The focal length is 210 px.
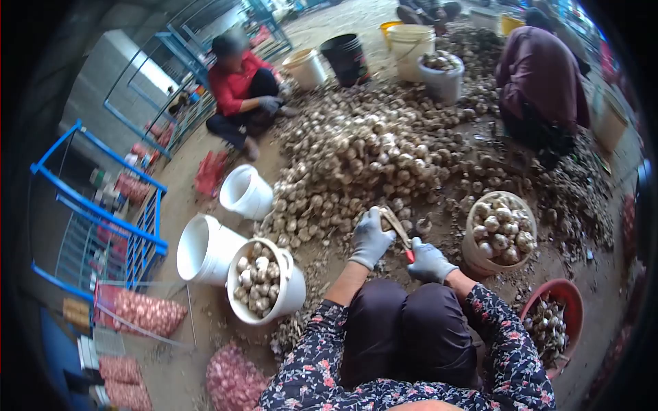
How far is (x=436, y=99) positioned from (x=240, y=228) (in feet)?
4.58

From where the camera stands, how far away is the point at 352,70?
1.20 metres

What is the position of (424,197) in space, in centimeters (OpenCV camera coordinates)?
(40.0, -6.3, 82.5)

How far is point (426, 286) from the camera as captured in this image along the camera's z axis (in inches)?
14.10

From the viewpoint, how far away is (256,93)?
1.25 m

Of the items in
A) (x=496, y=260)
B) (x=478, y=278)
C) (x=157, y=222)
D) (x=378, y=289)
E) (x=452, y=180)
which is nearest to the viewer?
(x=378, y=289)

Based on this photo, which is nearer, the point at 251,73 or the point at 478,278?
the point at 478,278

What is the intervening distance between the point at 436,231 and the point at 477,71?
123.2 centimetres

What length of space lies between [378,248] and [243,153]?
1.46 metres

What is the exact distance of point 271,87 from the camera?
4.038ft

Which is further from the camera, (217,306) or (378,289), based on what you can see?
(217,306)

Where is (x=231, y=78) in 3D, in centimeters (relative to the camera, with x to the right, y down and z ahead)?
(-66.2, -90.5, 110.1)

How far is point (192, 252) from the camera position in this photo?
2.584 ft

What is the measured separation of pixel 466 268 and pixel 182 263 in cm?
121.0

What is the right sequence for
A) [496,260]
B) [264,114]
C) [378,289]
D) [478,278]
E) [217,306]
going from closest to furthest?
1. [378,289]
2. [496,260]
3. [478,278]
4. [217,306]
5. [264,114]

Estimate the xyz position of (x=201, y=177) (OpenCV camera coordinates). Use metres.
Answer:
(-1.176, -0.322, 1.655)

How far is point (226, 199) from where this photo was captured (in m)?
1.06

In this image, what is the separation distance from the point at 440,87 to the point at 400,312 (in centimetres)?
112.1

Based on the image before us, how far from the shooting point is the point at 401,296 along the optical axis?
0.36 metres

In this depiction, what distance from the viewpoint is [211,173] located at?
5.495 feet

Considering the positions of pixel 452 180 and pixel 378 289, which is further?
pixel 452 180

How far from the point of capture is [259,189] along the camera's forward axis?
3.439 ft

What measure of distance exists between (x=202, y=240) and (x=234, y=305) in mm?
306
